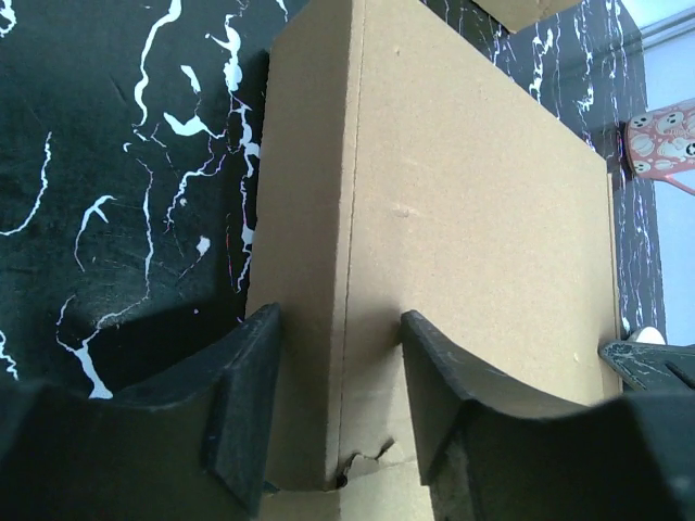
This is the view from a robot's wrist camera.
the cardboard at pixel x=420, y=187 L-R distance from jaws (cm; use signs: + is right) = 2.9
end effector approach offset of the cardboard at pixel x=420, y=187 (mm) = 46
